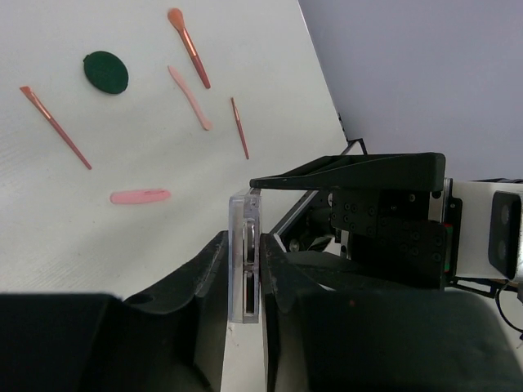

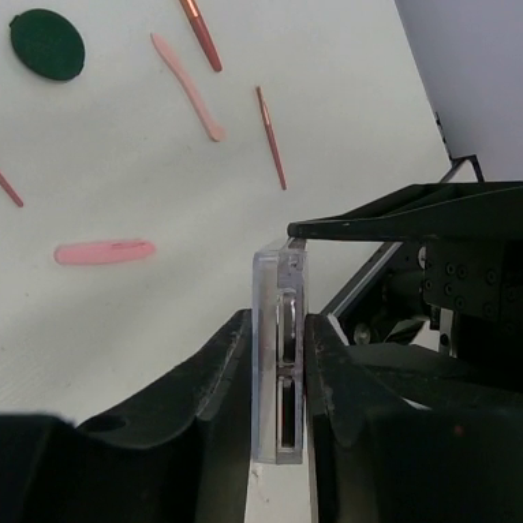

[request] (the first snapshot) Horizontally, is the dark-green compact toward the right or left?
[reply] Left.
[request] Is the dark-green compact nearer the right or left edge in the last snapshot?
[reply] Left.
